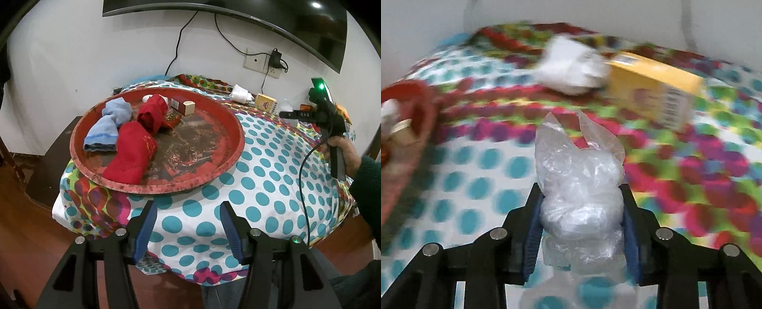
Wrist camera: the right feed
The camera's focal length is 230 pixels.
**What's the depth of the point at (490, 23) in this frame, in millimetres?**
363 mm

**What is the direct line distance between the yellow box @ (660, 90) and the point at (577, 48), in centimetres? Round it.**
11 cm

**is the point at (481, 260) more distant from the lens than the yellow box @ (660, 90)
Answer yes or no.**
No

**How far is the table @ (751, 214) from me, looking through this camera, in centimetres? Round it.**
14 cm

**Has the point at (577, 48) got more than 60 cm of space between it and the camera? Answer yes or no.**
No

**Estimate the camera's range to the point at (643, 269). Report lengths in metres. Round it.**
0.07 m

